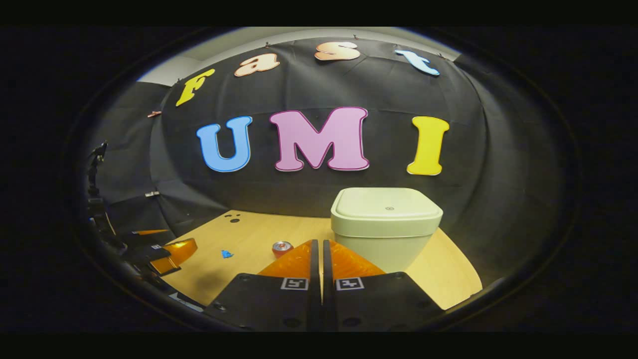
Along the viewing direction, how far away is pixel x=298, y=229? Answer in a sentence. Seen from the camera, pixel x=298, y=229 lies at a depth of 69.0 cm.
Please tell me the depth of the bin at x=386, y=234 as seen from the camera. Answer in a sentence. Relative to the camera, the bin at x=386, y=234 sits at a depth of 23.5 cm.
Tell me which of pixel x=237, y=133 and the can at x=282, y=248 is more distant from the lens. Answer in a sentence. Between the can at x=282, y=248 and pixel x=237, y=133, the one that lies farther from the camera is pixel x=237, y=133.
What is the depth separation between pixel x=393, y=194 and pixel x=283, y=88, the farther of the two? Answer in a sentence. The depth gap between pixel x=393, y=194 and the farther pixel x=283, y=88 is 10.4 cm.
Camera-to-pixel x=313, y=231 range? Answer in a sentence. The picture puts pixel x=313, y=231 at a depth of 66.6 cm.
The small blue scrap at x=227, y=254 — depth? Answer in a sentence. The range from the camera to the small blue scrap at x=227, y=254 is 45.6 cm.
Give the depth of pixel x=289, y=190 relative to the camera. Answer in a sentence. The estimated depth of pixel x=289, y=190 from the camera is 66.3 cm.
